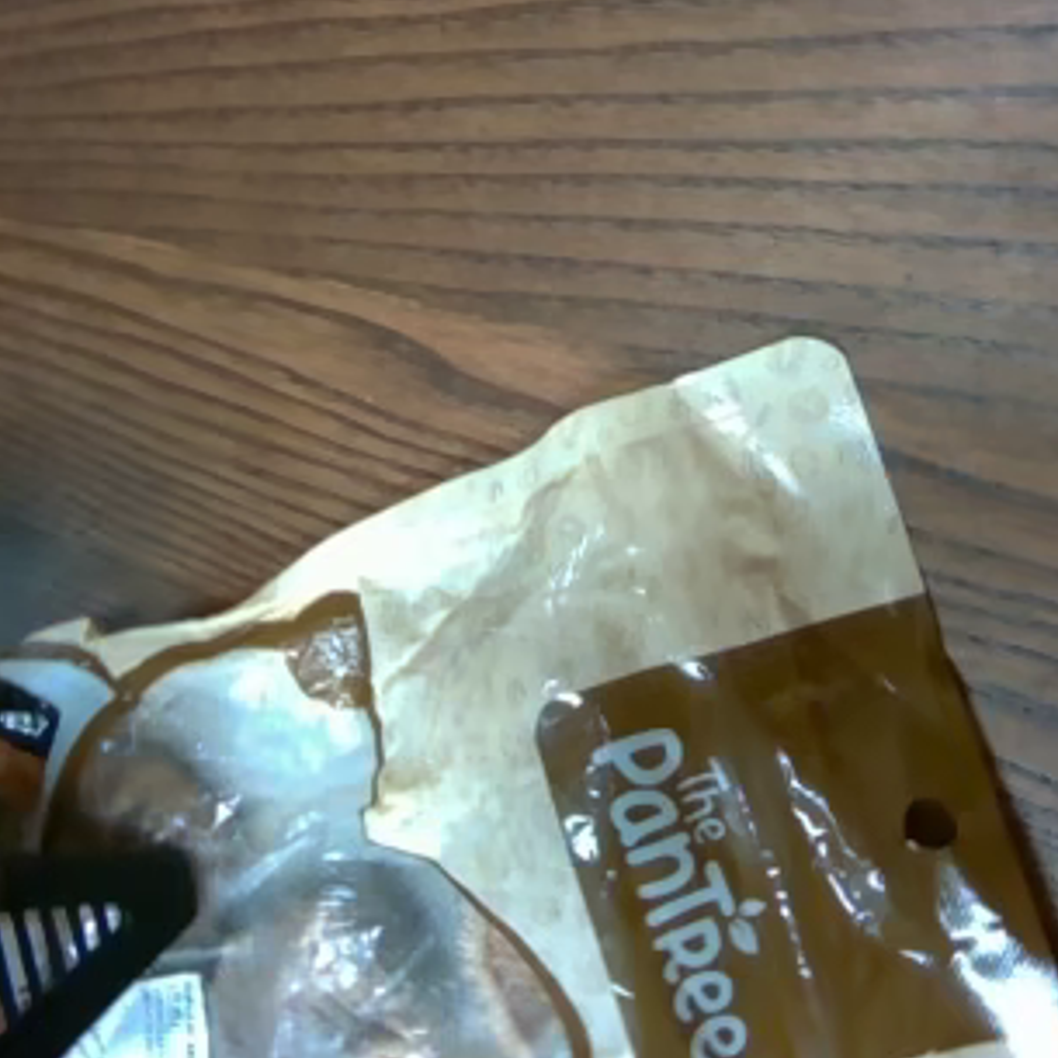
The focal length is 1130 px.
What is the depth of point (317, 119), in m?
0.214
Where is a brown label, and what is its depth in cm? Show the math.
Location: (796, 855)
Endpoints: (602, 946), (1003, 819)
Size in pixels = √((1003 - 602)² + (946 - 819)²) = 421 px
True size ≈ 7.0 cm
Depth = focal length × true size / size in pixels = 1130 × 7.0 / 421 = 18.8 cm
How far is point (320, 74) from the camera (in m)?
0.212
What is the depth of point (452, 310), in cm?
20.6
